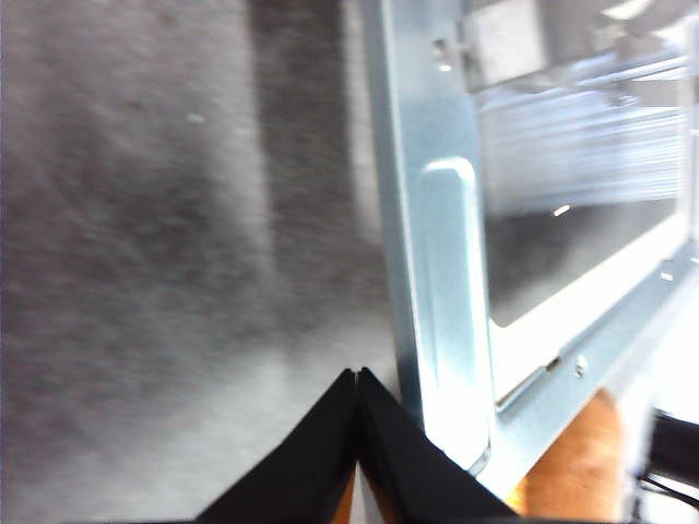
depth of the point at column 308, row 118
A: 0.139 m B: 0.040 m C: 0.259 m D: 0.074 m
A
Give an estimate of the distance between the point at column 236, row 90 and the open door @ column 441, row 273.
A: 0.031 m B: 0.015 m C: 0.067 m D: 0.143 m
C
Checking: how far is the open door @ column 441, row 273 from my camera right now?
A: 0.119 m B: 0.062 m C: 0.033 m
A
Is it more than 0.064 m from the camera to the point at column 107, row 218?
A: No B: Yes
B
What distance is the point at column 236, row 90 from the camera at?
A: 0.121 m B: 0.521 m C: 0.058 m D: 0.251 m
A
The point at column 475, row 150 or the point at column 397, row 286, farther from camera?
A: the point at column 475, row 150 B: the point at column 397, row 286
A
